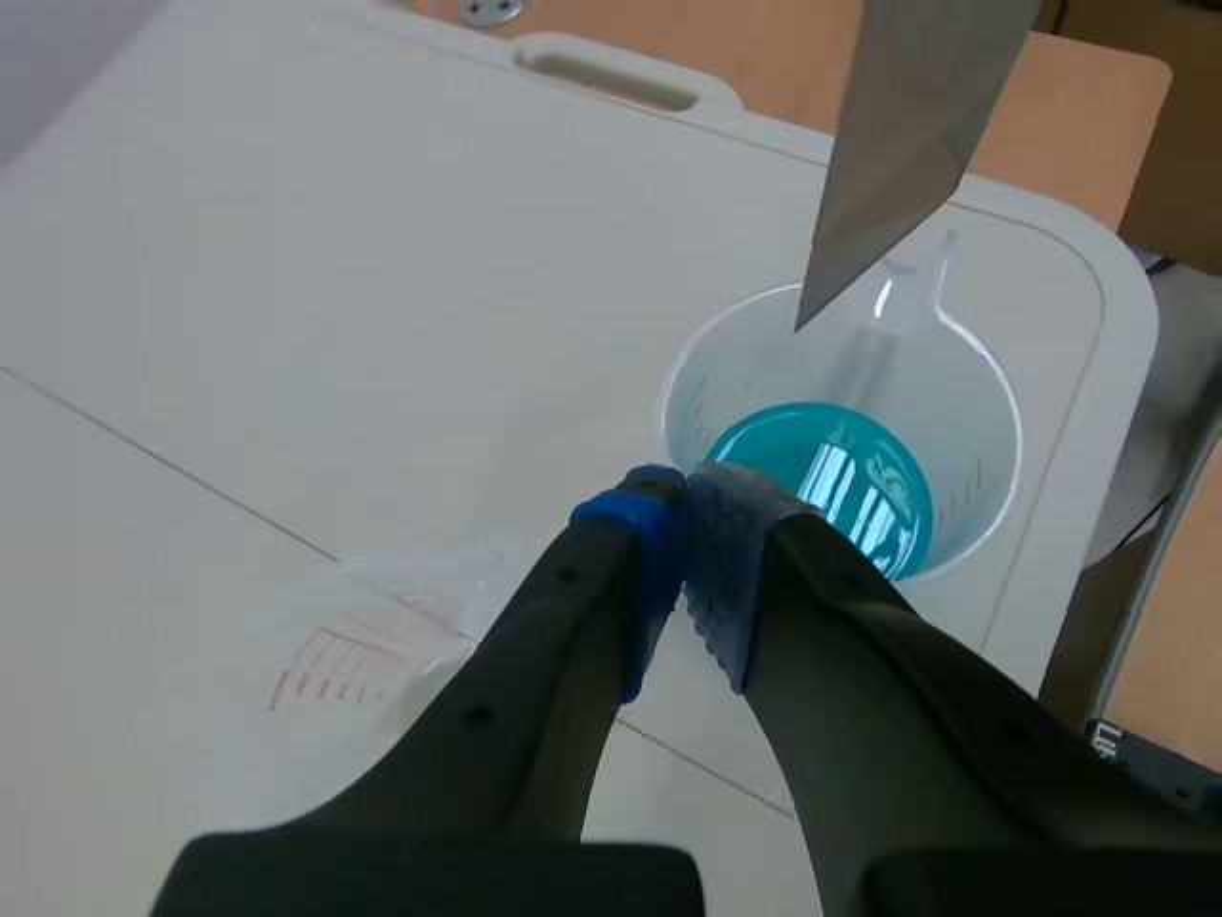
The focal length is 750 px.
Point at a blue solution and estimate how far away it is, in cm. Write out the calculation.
Pixel: (833, 457)
Opposite edges: (755, 415), (931, 532)
Span in the image = sqrt((931 - 755)**2 + (532 - 415)**2) = 211 px
Physical span ~ 7.0 cm
Depth = focal length * physical span / span in the image = 750 * 7.0 / 211 = 24.9 cm
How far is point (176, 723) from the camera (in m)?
0.28
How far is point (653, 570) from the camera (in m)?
0.11
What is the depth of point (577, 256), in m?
0.33
